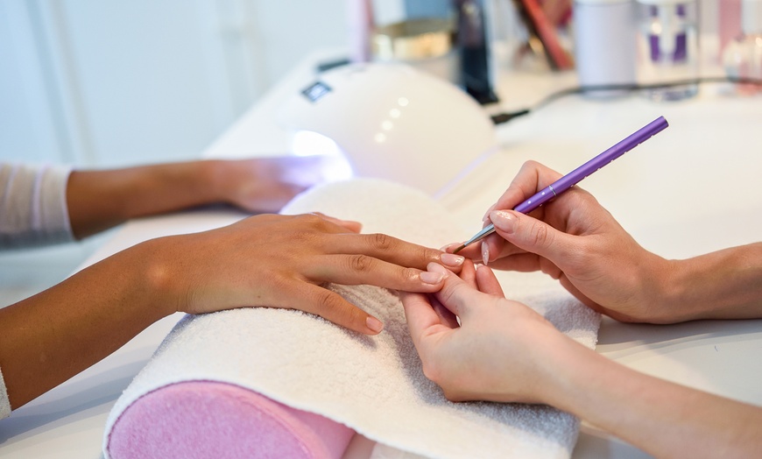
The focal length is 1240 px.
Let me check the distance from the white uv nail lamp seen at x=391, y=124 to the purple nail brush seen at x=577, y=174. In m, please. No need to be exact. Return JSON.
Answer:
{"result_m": 0.24}
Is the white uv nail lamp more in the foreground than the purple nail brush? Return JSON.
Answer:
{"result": false}
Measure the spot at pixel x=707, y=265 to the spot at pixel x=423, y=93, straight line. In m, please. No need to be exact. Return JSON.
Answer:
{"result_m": 0.31}
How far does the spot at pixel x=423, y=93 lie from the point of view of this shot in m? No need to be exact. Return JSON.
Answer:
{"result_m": 0.96}
